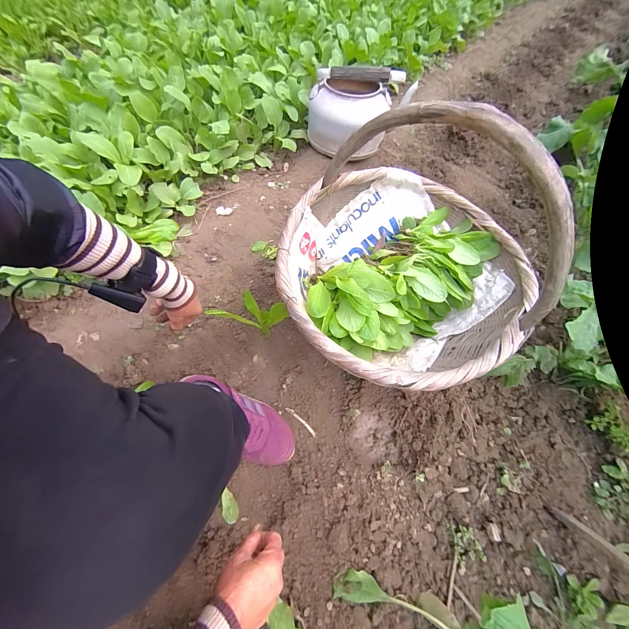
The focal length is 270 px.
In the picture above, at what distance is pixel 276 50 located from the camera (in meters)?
0.992

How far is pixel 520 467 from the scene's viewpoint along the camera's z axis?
52.9 centimetres

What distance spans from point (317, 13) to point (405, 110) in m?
1.332

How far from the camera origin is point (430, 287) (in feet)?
1.828

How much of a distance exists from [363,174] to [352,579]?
2.310ft

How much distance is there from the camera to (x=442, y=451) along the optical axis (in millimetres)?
521

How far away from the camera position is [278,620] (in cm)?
39.1

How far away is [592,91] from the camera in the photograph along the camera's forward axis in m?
1.218

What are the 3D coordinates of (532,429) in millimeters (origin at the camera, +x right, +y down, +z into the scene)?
(462, 243, 577)

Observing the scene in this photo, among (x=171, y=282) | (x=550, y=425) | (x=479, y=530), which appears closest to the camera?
(x=171, y=282)

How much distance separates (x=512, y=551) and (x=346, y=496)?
292mm

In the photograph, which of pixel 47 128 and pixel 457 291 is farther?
pixel 47 128

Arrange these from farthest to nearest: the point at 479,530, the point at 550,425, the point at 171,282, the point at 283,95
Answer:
the point at 283,95 > the point at 550,425 > the point at 479,530 > the point at 171,282

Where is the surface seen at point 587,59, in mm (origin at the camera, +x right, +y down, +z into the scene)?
(1223, -1141, 1219)

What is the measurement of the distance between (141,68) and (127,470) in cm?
113.3

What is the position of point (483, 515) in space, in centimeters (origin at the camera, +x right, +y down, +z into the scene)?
(31.0, 36.9, 49.9)

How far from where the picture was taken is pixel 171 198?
2.346ft

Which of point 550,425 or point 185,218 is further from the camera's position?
point 185,218

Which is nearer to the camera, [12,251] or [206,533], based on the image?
[12,251]

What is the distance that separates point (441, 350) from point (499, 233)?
0.865 ft

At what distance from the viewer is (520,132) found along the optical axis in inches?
11.16

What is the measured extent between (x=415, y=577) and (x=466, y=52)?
6.495 feet

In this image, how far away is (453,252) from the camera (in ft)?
1.812
